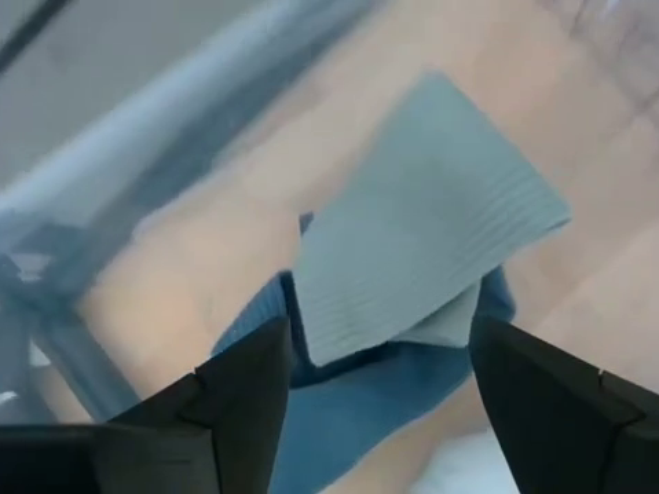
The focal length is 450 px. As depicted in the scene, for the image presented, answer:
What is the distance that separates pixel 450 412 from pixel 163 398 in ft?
0.71

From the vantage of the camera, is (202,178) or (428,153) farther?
(202,178)

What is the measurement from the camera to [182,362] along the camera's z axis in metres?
0.29

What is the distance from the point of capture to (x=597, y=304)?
24.2 cm

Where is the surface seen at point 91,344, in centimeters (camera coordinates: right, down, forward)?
(-15.7, 6.5, 29.5)

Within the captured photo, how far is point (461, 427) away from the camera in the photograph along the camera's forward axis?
249mm

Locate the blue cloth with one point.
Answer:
(361, 359)

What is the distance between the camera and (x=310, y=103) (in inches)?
11.17

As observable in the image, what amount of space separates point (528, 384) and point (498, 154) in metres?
0.11

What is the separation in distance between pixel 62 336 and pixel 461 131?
27.2 cm

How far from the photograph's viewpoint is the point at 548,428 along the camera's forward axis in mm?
72

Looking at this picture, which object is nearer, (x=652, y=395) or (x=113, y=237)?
(x=652, y=395)

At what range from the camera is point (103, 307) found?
30.0 cm

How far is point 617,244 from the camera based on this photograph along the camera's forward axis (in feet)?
0.80

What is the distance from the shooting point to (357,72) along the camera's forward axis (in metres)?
0.28

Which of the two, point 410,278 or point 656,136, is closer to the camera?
point 410,278

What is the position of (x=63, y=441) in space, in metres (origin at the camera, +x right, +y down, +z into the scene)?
(-0.022, 0.016, 0.036)

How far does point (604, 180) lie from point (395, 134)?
0.14 meters
